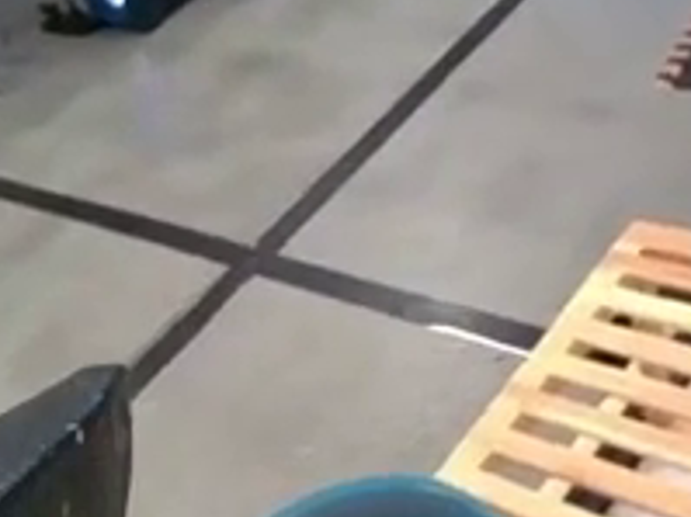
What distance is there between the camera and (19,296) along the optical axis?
101.82 inches

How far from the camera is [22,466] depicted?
0.267 feet

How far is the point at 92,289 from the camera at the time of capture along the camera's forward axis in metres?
2.537

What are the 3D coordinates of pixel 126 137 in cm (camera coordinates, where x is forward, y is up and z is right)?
(306.2, 33.4, -59.9)

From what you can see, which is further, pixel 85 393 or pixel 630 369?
pixel 630 369

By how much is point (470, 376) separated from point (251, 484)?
0.427 metres

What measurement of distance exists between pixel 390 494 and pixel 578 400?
0.482 ft

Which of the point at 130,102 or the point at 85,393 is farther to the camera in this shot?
the point at 130,102

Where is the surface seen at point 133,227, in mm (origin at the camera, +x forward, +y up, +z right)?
(2693, 77, -508)

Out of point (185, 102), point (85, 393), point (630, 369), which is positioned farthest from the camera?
point (185, 102)

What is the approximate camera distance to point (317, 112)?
2906 millimetres

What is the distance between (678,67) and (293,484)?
4.630ft

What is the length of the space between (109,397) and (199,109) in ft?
9.977

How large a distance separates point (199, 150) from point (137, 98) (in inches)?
17.19

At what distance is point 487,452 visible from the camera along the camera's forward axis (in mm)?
533

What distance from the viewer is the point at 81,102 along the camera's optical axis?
10.804 ft

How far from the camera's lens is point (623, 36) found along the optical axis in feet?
9.276

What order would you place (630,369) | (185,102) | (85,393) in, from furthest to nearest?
(185,102) > (630,369) > (85,393)

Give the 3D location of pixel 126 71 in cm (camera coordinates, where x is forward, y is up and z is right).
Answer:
(338.3, 56.9, -66.3)

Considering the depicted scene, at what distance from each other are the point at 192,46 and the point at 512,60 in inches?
41.24

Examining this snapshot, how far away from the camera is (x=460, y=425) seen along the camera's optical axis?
1.923m

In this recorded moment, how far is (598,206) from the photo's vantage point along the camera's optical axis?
229.8cm
